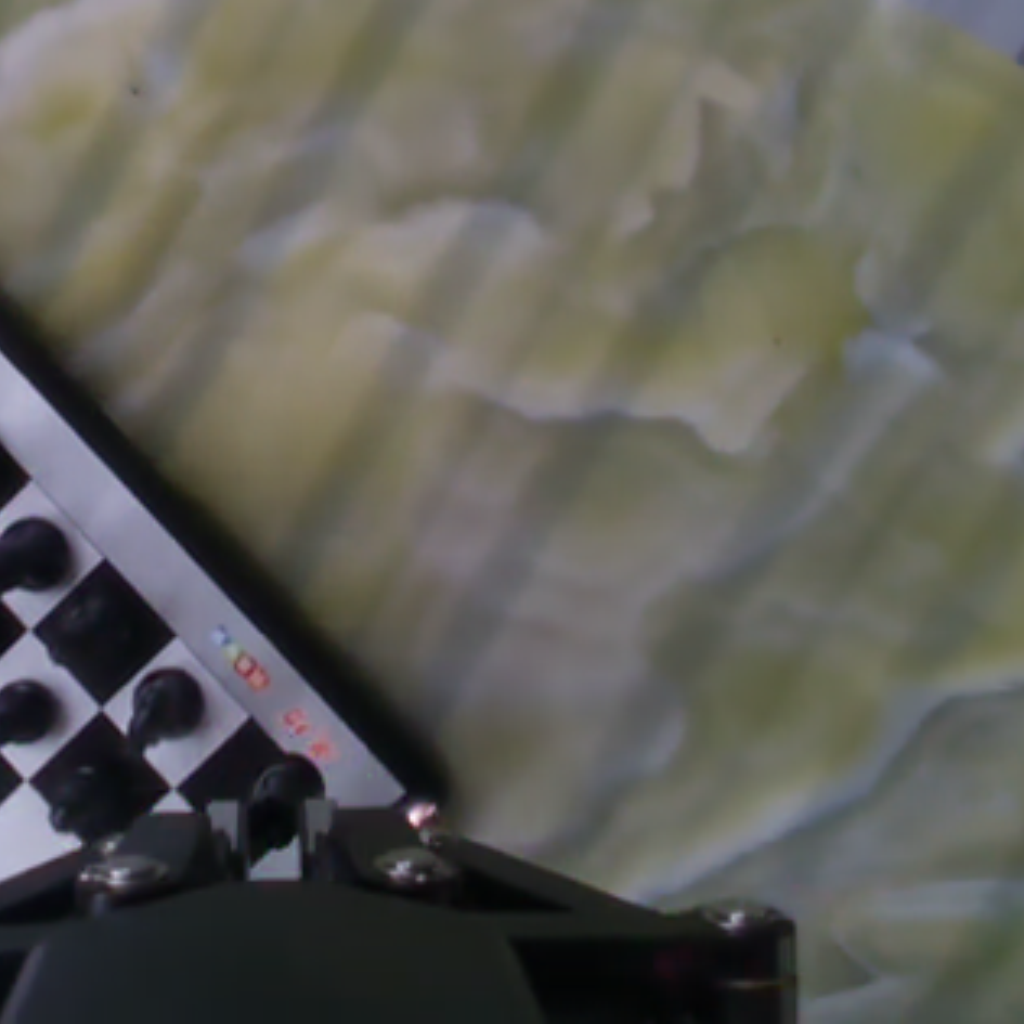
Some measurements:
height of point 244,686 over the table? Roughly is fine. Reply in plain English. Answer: Its height is 16 mm.
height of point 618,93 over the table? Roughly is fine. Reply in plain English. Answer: It's 0 mm up.
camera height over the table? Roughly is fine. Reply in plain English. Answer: It's 312 mm up.
